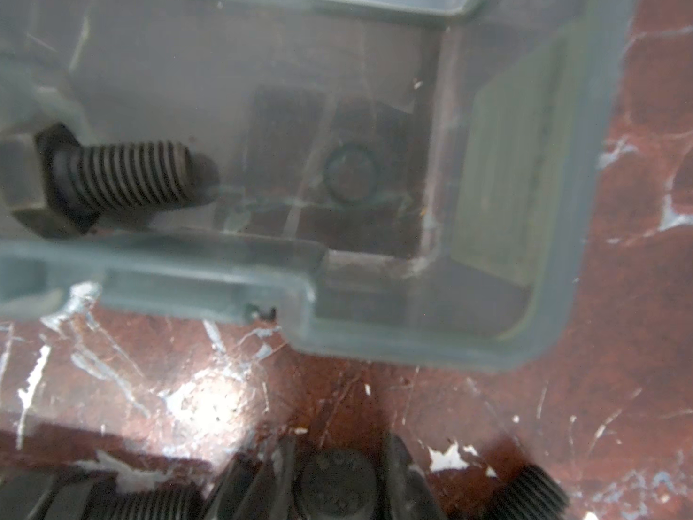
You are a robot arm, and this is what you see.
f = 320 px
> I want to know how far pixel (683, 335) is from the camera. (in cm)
I'd estimate 9.8 cm.
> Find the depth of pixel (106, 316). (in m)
Pixel (106, 316) sits about 0.088 m away.
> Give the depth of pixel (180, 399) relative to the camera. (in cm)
9.2 cm.
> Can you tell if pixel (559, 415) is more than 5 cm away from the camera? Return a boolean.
true
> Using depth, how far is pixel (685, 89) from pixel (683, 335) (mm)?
About 65 mm, straight-line.
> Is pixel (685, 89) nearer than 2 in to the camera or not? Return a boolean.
false
